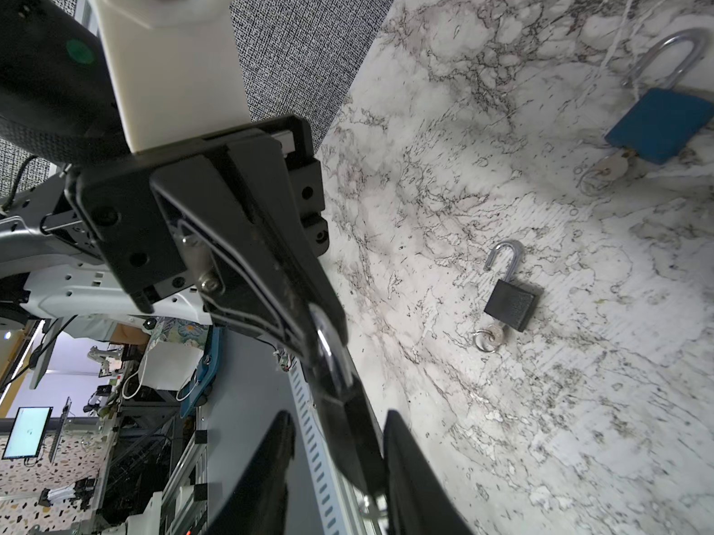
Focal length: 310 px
what is distance between the spot at pixel (557, 281) and the spot at pixel (196, 279)
Give it in inches.

It comes to 9.4 inches.

How far off is the open black padlock at (511, 305) from whoever took this picture (inches)?

Looks like 9.5 inches.

i need the depth for the spot at pixel (561, 341)
Give it in inches.

Estimated at 8.7 inches.

For this image, determine the depth of the spot at pixel (143, 193). Give it in inches.

Somewhere near 4.1 inches.

is the spot at pixel (196, 279) further away than 3 inches from cam

yes

